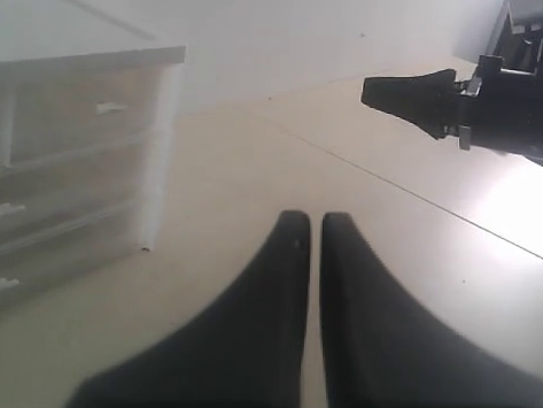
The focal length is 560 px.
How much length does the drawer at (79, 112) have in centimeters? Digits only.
12.2
